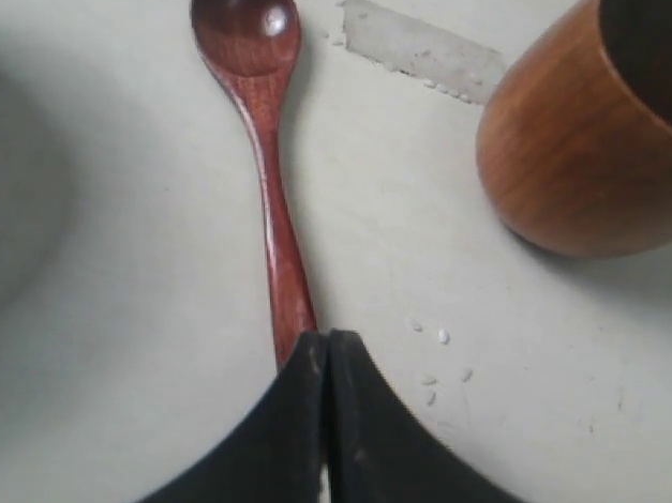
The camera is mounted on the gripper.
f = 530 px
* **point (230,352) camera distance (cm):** 16
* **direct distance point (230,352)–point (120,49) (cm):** 12
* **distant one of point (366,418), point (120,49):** point (120,49)
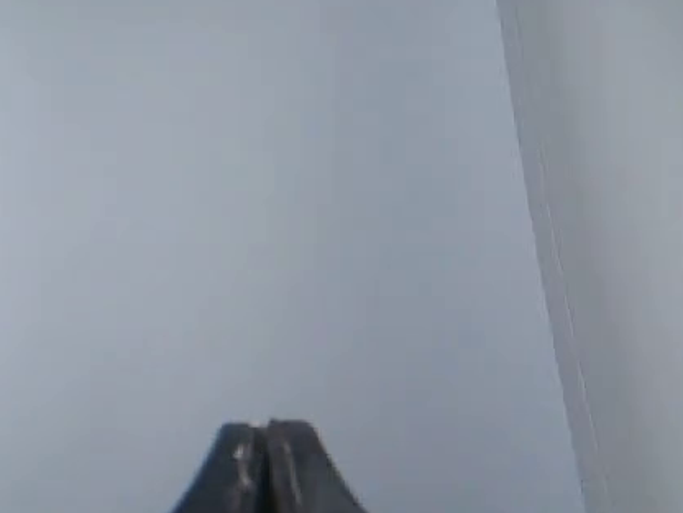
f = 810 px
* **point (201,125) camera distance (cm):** 48
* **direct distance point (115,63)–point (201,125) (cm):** 7
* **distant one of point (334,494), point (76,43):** point (76,43)
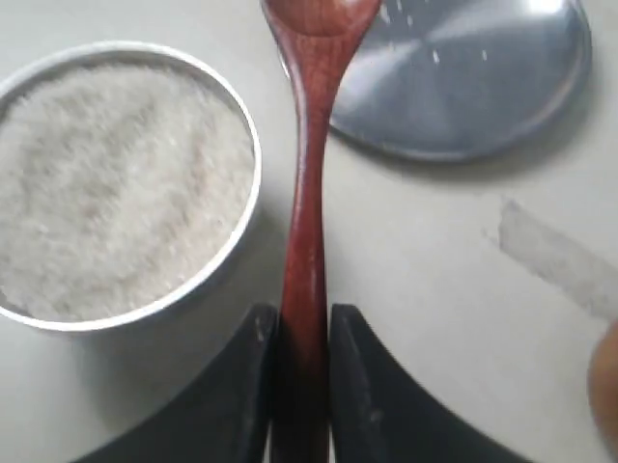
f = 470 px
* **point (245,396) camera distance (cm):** 8
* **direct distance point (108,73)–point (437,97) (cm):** 19
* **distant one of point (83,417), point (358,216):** point (358,216)
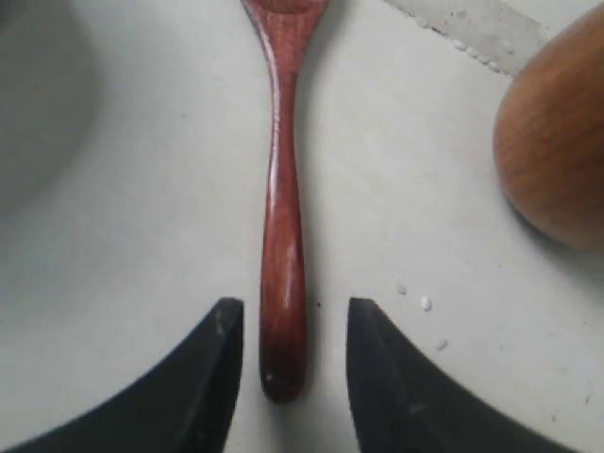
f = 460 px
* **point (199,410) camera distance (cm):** 7
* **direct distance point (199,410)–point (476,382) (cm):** 11
